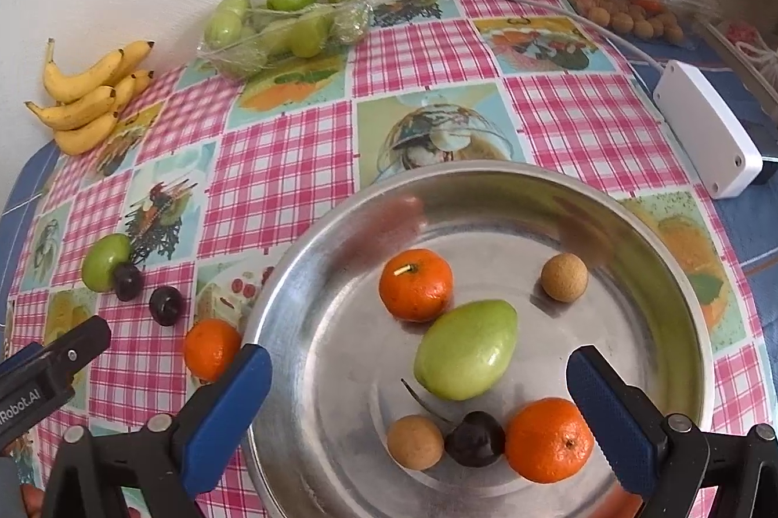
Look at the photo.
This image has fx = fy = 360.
How wide is the green fruit from the gripper's point of view?

About 2.1 inches.

So which is further, the steel bowl or the white box?

The white box lies farther out.

Camera-to-green fruit range?

Somewhere near 5.8 inches.

What's the depth to the dark plum?

It's roughly 5.5 inches from the lens.

